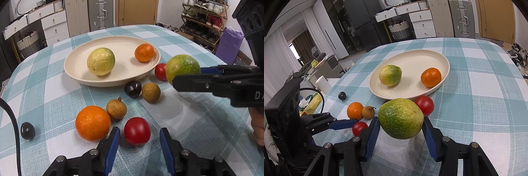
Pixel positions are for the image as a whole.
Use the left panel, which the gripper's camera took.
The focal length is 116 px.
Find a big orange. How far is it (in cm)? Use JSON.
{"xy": [93, 123], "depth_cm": 12.7}
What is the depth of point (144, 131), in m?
0.129
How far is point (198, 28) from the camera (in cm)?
154.8
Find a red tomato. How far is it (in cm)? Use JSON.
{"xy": [137, 130], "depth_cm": 12.7}
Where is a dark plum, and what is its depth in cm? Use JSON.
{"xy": [132, 89], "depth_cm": 18.7}
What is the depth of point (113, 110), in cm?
15.2
